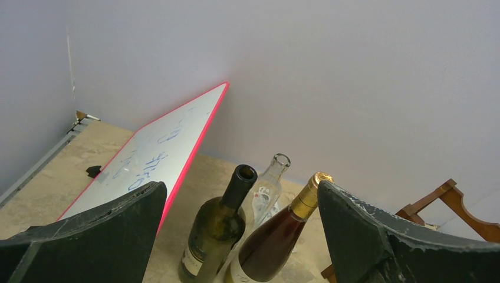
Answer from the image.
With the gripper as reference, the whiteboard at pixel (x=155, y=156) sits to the left.
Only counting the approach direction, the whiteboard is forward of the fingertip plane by 18.7 cm.
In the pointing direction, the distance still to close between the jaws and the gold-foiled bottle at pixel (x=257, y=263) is 4.4 cm.
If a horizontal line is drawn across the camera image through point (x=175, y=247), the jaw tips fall above it.
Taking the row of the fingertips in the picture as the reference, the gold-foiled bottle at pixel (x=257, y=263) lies below it.
